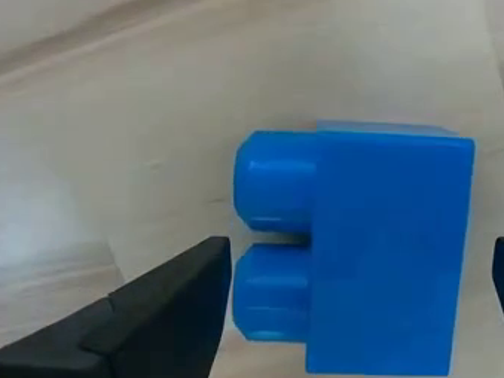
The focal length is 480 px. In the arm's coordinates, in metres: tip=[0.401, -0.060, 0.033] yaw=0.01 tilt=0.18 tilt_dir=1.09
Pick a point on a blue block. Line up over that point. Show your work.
Blue block: pixel (390, 249)
Spot straight below the gripper: (359, 242)
Gap right in the picture ≈ 0.008 m
Gap up in the picture ≈ -0.002 m
Picture right, in the arm's axes = (cos(yaw), sin(yaw)) = (cos(0.01), sin(0.01)) = (1.000, 0.010)
Picture up, in the arm's axes = (-sin(yaw), cos(yaw)) = (-0.010, 1.000)
Move = gap right × picture right + gap up × picture up = 0.008 × (1.000, 0.010) + (-0.002) × (-0.010, 1.000) = (0.008, -0.002) m
Goal = tip + move = (0.401, -0.060) + (0.008, -0.002) = (0.409, -0.062) m
Length of the move = √(0.008² + (-0.002)²) = 0.008 m
Lined up before the move (within 0.02 m)? 0.008 < 0.02, so yes
